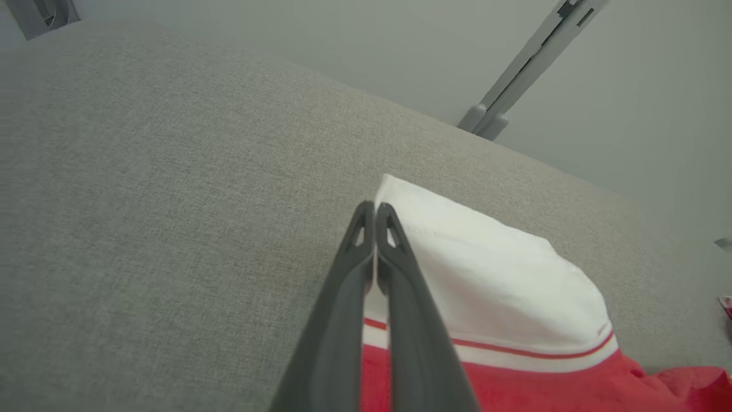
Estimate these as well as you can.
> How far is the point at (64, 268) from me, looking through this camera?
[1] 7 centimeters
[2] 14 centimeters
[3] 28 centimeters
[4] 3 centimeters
2
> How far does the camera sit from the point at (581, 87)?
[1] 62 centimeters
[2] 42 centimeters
1
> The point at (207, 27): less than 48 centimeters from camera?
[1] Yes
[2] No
2
